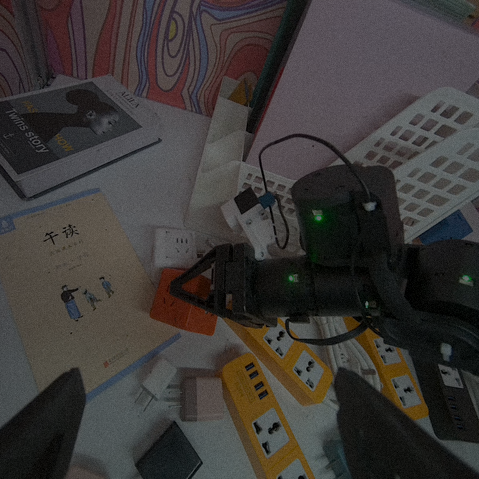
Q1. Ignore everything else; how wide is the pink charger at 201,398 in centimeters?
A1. 4.8 cm

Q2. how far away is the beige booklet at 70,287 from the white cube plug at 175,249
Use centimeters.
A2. 14.4 cm

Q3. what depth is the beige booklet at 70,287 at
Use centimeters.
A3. 35.0 cm

